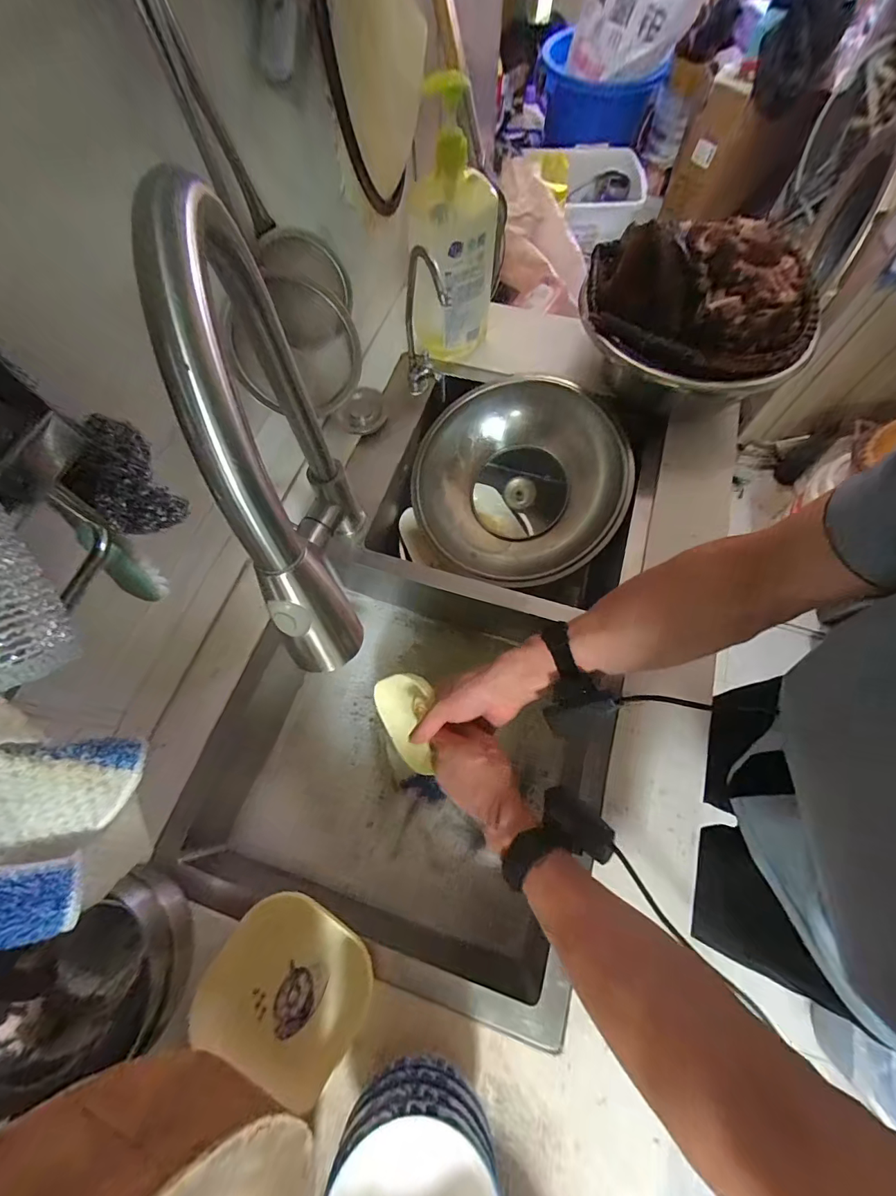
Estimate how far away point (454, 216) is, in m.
0.548
